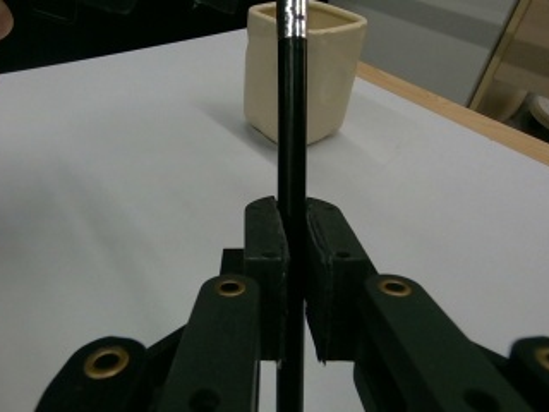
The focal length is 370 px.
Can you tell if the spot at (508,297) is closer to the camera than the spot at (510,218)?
yes
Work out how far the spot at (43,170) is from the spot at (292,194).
~28.9cm
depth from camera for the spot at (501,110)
~163.1cm
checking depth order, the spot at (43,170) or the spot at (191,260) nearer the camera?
the spot at (191,260)
